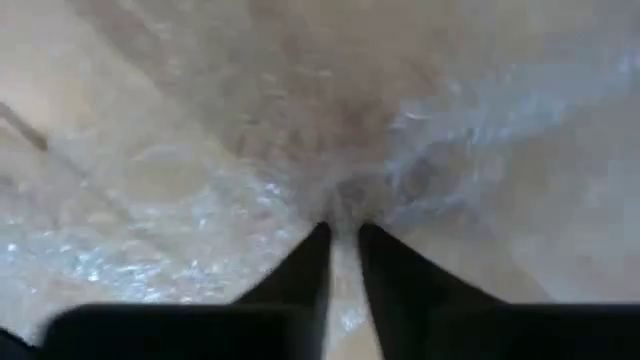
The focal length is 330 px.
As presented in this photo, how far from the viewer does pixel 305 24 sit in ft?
0.250

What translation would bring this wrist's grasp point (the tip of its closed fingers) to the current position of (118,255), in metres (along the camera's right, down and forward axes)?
(-0.087, 0.010, 0.014)

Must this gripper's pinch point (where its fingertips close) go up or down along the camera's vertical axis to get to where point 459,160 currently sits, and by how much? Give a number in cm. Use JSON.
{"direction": "up", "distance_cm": 2.4}

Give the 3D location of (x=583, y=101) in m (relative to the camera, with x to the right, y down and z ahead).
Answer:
(0.061, -0.018, 0.074)

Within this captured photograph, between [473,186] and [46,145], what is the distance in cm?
13.4

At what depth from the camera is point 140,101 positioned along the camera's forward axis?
9.2 centimetres

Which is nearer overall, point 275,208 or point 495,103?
point 495,103

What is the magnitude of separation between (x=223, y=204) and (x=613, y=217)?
0.353 feet

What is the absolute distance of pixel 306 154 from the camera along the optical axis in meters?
0.093

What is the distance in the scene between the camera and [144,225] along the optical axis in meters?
0.113

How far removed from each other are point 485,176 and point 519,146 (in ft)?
0.036

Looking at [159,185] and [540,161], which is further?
[159,185]

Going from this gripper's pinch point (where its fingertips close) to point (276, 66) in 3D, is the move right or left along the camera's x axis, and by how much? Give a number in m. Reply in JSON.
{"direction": "left", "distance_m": 0.021}

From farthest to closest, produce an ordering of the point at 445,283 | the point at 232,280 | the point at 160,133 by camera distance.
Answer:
1. the point at 232,280
2. the point at 160,133
3. the point at 445,283

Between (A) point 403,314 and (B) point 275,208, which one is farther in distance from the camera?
(B) point 275,208

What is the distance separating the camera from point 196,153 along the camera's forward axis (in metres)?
0.096

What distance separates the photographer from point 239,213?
103 mm

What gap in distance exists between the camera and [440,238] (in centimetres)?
9.7

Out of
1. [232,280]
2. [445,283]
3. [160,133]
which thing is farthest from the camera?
[232,280]

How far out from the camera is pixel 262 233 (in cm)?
10.5

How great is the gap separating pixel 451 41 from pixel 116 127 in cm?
9.5

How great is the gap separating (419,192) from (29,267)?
0.163m

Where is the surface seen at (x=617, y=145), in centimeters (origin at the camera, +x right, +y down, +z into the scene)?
(7.0, -0.8, 7.6)

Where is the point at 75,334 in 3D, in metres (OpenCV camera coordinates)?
(-0.026, 0.017, 0.035)

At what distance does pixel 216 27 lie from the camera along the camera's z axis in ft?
0.267

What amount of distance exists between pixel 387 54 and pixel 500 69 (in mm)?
26

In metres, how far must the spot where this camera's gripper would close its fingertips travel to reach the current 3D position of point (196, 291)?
0.065
